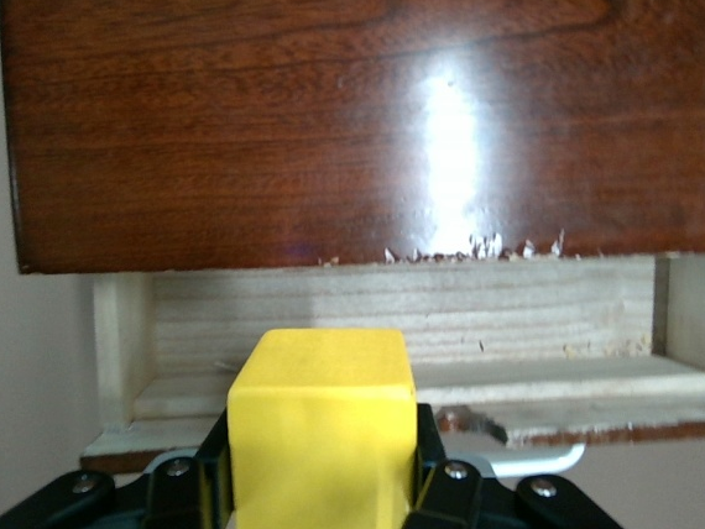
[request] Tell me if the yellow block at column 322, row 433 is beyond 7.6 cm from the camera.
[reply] yes
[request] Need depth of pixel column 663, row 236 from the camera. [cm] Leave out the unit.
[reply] 19.7
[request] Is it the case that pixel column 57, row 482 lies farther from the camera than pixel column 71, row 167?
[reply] no
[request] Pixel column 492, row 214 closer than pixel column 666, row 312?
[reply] yes
